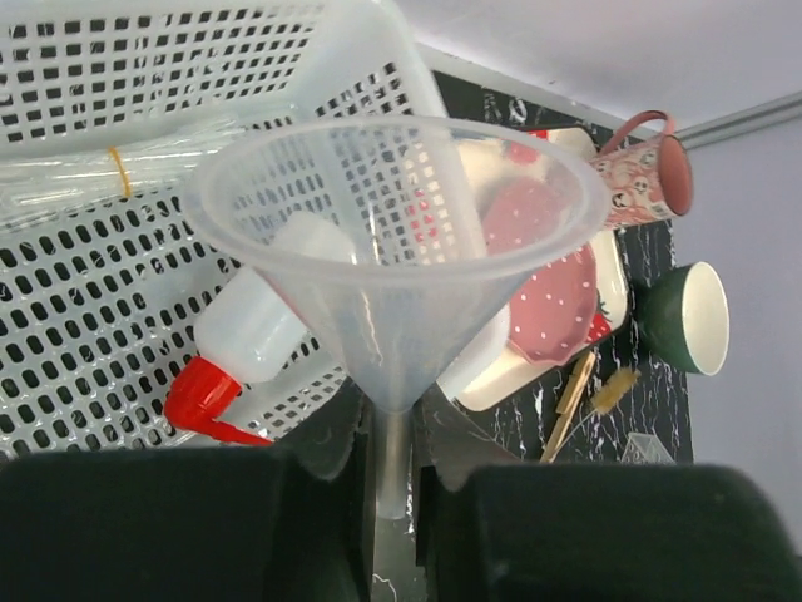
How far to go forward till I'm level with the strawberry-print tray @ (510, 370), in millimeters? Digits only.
195
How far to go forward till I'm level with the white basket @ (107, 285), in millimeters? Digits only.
113
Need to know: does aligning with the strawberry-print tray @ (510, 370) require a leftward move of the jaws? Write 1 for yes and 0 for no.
0
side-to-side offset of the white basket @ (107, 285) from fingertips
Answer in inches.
left 6.9
